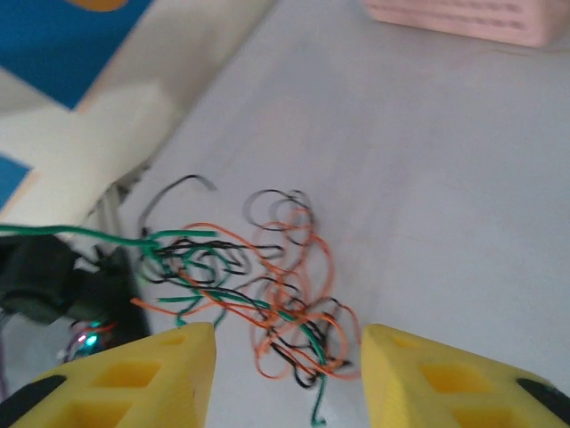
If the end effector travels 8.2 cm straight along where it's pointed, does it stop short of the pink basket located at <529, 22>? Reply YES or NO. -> YES
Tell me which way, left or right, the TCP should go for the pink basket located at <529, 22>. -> right
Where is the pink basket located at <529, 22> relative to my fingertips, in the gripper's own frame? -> right: 16.3 cm / up: 8.2 cm / forward: 20.1 cm
